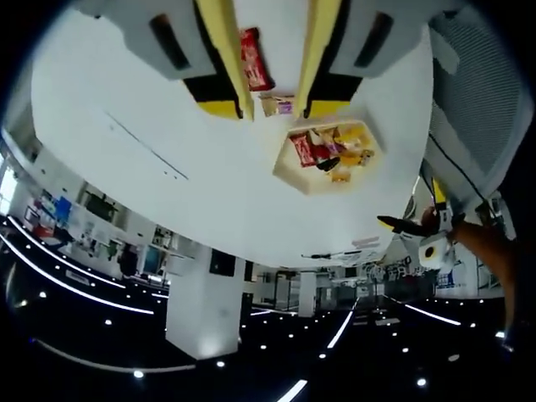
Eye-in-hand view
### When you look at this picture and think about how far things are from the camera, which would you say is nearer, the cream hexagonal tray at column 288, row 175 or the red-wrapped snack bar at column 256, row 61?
the red-wrapped snack bar

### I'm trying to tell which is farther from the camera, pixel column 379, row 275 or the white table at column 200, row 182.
pixel column 379, row 275

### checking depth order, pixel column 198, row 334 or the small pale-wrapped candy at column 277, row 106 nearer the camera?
the small pale-wrapped candy at column 277, row 106

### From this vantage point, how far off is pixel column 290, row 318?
5.513 meters

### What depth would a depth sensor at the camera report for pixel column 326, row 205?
0.519 meters

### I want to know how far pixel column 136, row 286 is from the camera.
4.363 meters

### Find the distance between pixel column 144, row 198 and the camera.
0.612 meters

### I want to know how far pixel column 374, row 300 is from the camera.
5.038 meters

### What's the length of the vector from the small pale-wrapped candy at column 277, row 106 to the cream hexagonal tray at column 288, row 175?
0.166 meters

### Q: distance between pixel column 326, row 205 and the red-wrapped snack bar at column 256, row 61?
0.437 meters

